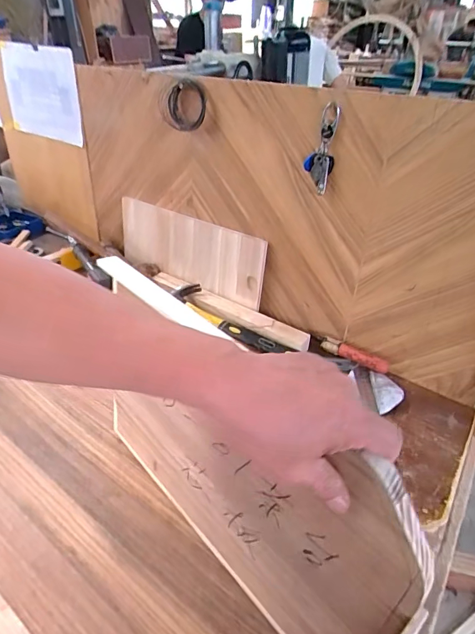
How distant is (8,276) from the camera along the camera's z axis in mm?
273

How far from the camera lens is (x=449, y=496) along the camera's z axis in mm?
590

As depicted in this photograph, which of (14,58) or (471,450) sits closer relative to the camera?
(471,450)

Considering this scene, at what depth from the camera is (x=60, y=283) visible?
28.5 cm

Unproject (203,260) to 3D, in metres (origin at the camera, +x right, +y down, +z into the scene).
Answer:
(-0.081, -0.134, 0.971)

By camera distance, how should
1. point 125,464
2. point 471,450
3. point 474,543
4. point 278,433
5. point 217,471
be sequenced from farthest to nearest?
point 474,543 → point 471,450 → point 125,464 → point 217,471 → point 278,433

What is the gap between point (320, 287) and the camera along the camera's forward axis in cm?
85.5

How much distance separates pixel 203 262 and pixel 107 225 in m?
0.34

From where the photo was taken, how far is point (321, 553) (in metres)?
0.34

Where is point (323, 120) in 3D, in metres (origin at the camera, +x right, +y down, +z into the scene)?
(0.143, -0.327, 0.679)

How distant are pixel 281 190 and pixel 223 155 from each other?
0.14 m

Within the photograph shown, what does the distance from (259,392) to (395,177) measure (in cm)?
53.8

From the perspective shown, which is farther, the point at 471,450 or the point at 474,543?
the point at 474,543

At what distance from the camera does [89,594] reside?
1.521 ft

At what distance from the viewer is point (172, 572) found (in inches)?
18.97

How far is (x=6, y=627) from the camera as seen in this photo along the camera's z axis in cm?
43.8

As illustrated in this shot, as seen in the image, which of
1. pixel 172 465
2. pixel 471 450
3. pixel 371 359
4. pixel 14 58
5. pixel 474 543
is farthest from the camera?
pixel 474 543

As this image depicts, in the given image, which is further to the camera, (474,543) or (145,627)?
(474,543)

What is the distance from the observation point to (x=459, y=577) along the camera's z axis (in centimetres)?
113.9

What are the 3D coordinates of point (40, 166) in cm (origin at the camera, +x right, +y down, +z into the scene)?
(-55.5, -42.5, 115.0)

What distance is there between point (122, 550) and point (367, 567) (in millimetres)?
321

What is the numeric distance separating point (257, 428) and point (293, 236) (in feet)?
2.04
